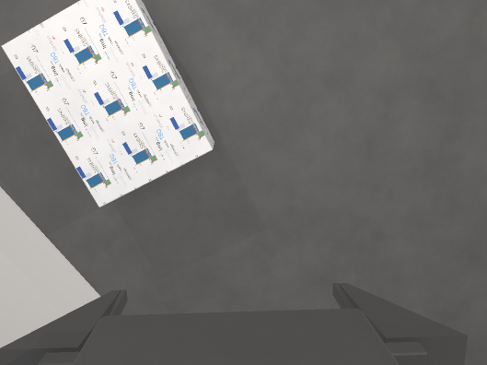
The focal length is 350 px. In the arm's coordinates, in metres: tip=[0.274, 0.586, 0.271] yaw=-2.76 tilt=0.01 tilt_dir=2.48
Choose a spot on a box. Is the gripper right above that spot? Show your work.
Box: pixel (110, 92)
Where the gripper would land: (224, 171)
Error right in the image: about -0.113 m
Error up in the image: about 0.102 m
Image right, in the arm's axes = (cos(yaw), sin(yaw)) = (cos(-2.76), sin(-2.76)) = (-0.928, -0.372)
Image up, in the arm's axes = (-sin(yaw), cos(yaw)) = (0.372, -0.928)
Move = error right * image right + error up * image up = -0.113 * (-0.928, -0.372) + 0.102 * (0.372, -0.928) = (0.143, -0.053) m
New position = tip + move = (0.274, 0.586) + (0.143, -0.053) = (0.417, 0.533) m
Distance to move = sqrt(0.143^2 + (-0.053)^2) = 0.153 m
Lined up (within 0.02 m)? 0.153 >= 0.02, so no
